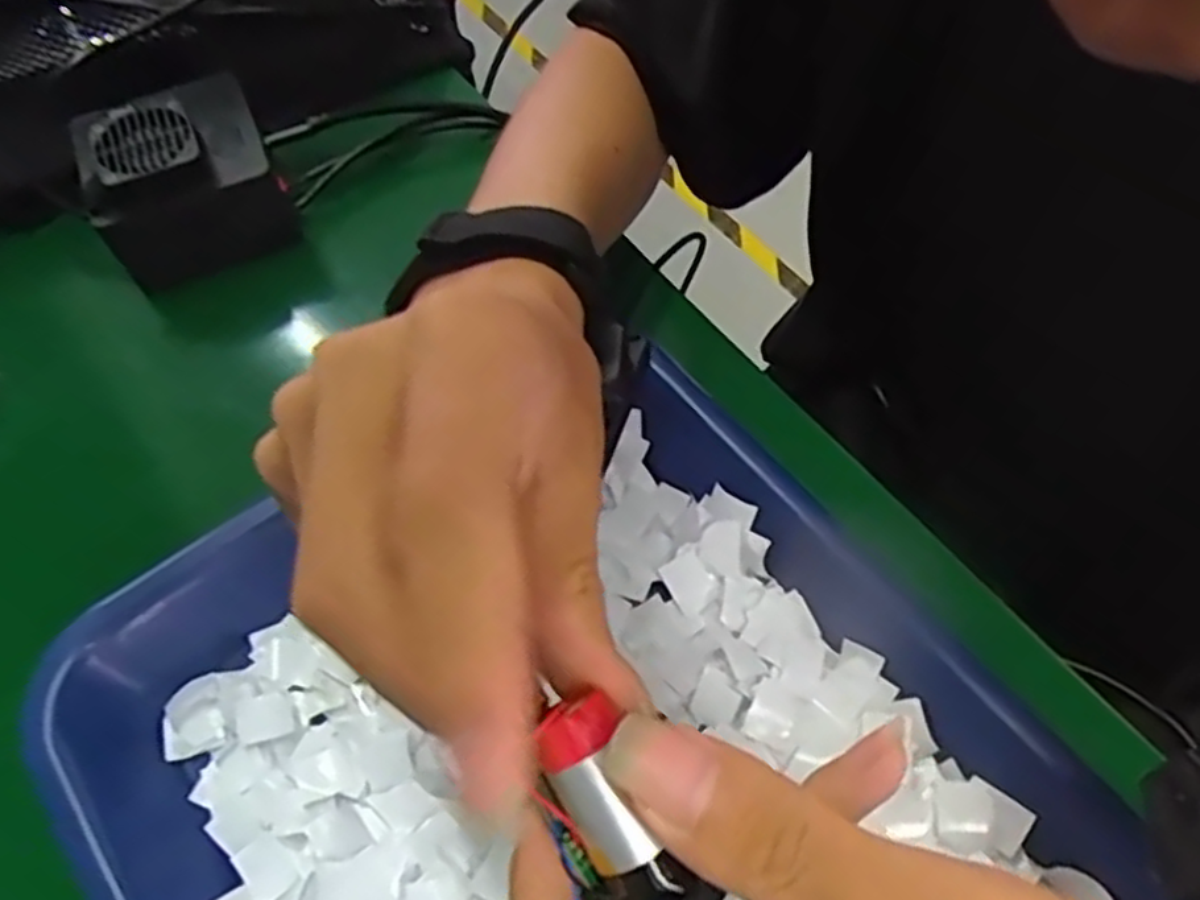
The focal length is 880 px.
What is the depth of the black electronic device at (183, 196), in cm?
39.7
